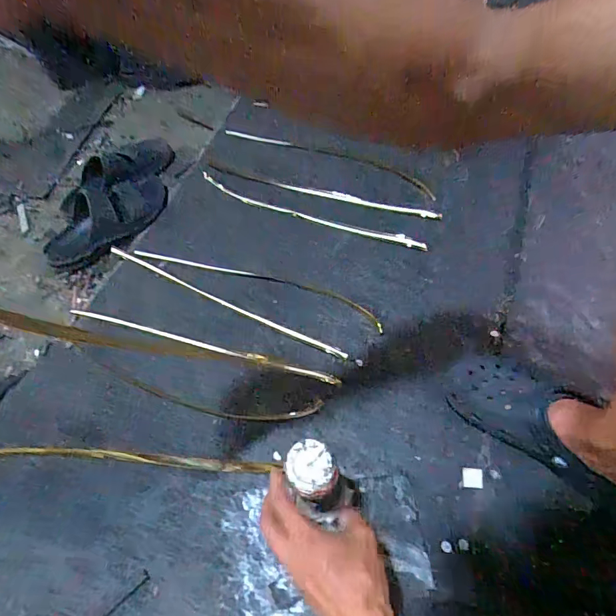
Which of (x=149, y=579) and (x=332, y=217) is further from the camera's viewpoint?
(x=332, y=217)

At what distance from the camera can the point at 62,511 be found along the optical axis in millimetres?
544

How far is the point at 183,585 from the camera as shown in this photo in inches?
19.48

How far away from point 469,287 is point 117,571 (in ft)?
2.090

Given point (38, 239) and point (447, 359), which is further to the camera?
point (38, 239)

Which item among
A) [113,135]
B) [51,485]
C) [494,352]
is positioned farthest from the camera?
[113,135]

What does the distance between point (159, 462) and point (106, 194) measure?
51.7 centimetres

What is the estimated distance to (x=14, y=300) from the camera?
79.0cm

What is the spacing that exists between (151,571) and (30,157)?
935 millimetres

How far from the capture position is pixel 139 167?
840 mm

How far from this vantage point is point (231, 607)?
464 mm

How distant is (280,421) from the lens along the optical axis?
594 millimetres

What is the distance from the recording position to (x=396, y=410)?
1.965 feet

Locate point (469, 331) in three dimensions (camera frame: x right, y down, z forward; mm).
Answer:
(253, 37, 654)

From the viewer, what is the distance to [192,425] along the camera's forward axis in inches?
23.50

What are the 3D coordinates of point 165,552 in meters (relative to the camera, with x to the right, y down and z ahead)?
(-0.175, 0.300, 0.515)

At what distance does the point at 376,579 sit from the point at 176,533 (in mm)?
292

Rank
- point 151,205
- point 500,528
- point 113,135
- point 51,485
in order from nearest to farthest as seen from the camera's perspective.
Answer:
point 500,528 < point 51,485 < point 151,205 < point 113,135

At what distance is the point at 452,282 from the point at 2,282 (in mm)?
843

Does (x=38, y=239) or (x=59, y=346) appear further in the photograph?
(x=38, y=239)

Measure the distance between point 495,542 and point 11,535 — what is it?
597 millimetres

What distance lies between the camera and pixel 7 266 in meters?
0.834

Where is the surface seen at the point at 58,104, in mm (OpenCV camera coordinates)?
(-572, -467, 960)
